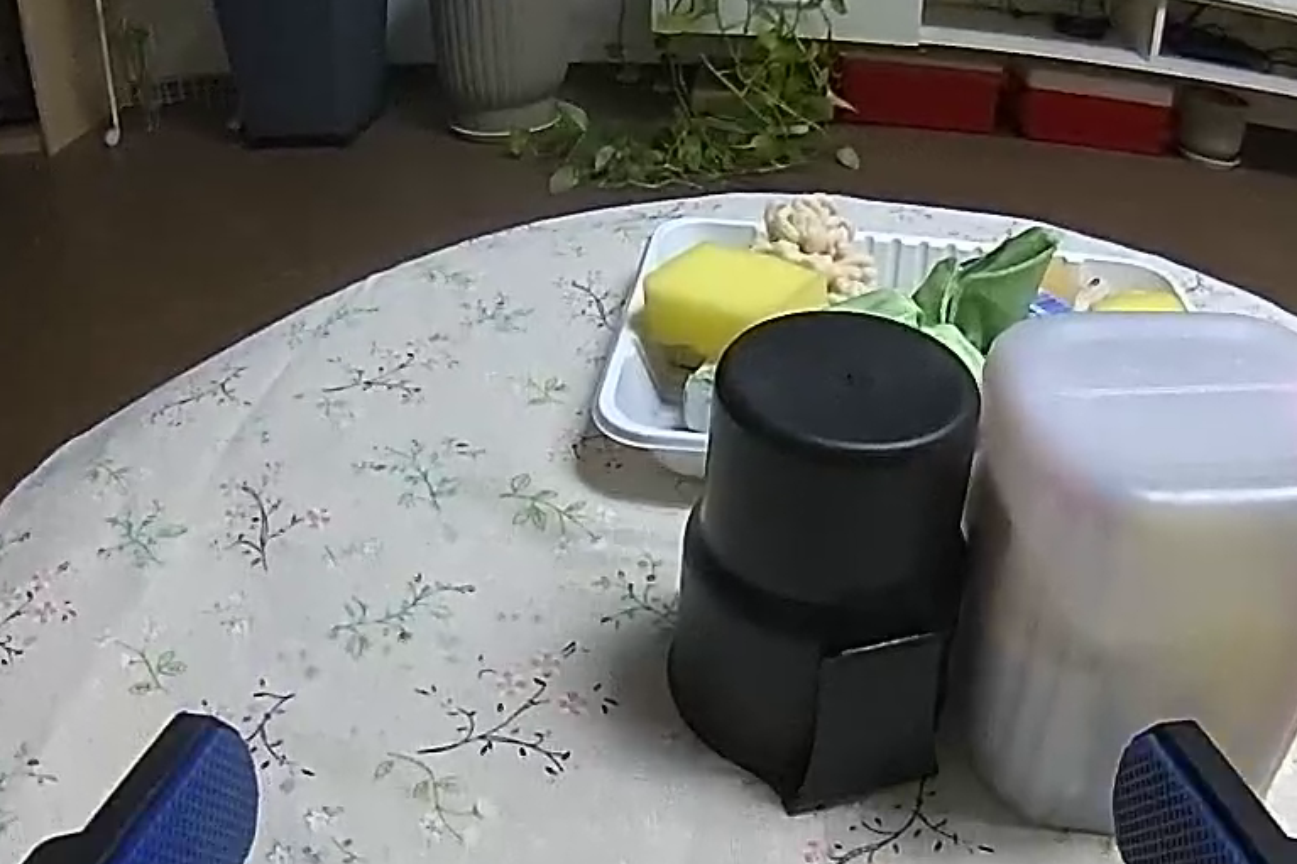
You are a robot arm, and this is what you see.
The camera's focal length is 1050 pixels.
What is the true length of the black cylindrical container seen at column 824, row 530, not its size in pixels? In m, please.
Around 0.138 m, longest side.

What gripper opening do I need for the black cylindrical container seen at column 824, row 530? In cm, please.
7.5 cm wide.

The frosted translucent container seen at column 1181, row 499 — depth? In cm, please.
About 21.4 cm from the camera.

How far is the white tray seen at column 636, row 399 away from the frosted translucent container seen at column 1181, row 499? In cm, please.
Close to 23.9 cm.

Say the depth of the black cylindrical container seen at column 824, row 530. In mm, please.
It's roughly 250 mm from the lens.

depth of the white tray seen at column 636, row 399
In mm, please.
I'd estimate 413 mm.

